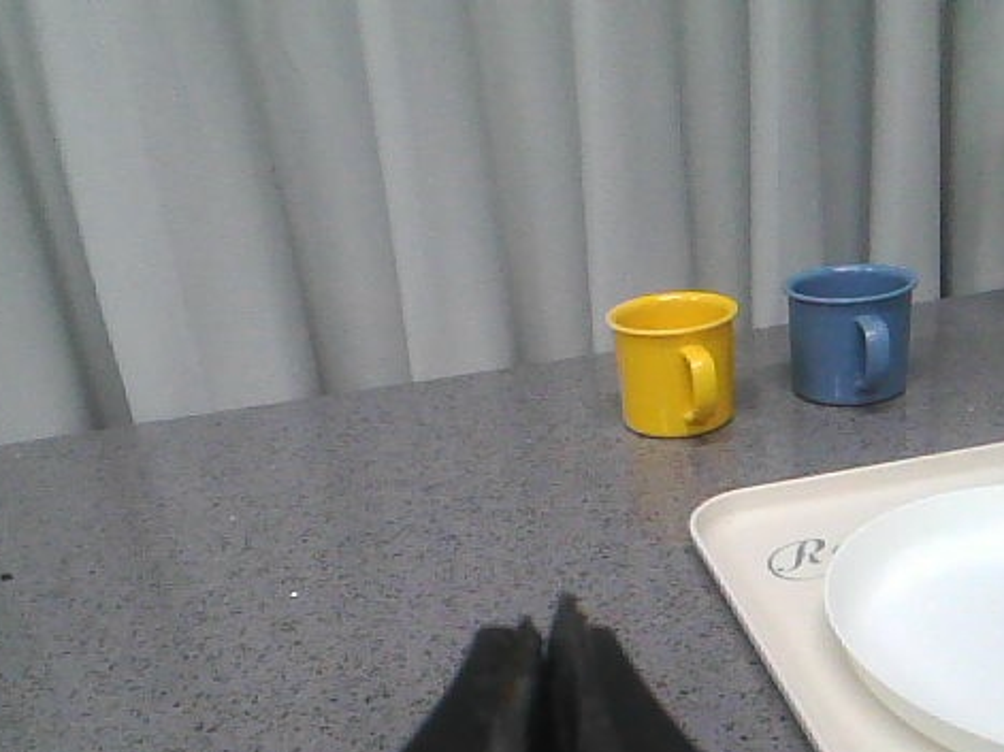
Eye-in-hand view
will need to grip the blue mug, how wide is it 6.9 centimetres
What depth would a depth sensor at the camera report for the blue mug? 60.6 centimetres
